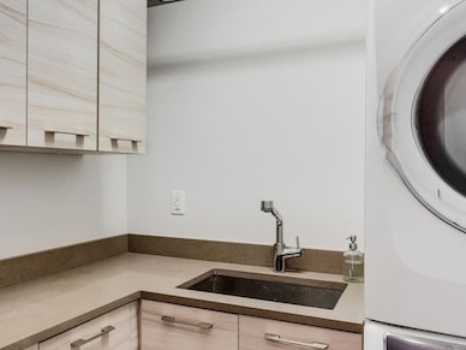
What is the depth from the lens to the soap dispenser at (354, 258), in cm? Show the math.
Edge pixels: (353, 234), (353, 282)
True size across the line of sight ≈ 18.2 cm
Size in the image = 282 - 234 = 48 px
Focal length ≈ 460 px
Distance = focal length · true size / size in the image = 460 · 18.2 / 48 = 174.4 cm
